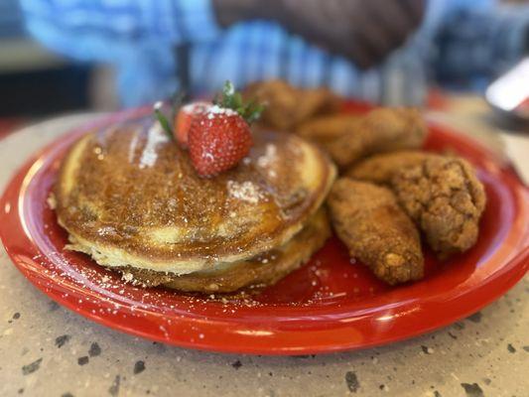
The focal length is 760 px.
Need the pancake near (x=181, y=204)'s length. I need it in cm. 13.2 centimeters.
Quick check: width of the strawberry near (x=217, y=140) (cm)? 3.1 centimeters.
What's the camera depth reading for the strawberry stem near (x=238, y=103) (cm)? 39.3 centimeters.
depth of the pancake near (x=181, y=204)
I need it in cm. 36.7 centimeters.
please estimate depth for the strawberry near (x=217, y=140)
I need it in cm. 37.3 centimeters.
